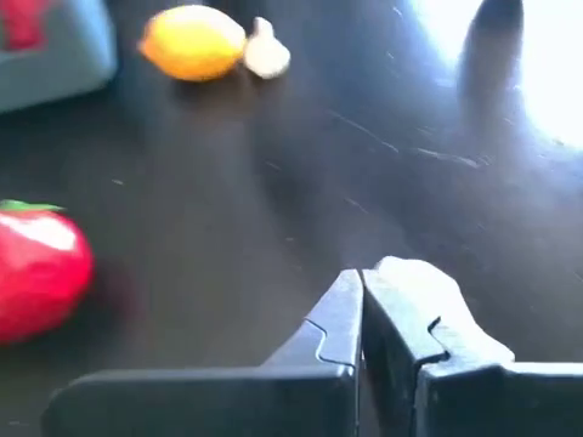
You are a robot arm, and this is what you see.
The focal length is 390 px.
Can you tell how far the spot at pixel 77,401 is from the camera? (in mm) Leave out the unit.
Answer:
35
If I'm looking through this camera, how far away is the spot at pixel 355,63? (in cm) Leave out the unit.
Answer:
34.1
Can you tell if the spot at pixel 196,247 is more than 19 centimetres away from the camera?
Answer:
yes
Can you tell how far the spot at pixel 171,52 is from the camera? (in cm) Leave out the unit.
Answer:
32.1
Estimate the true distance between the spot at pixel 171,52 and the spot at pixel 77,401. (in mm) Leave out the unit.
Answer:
331
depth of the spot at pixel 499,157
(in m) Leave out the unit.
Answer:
0.259
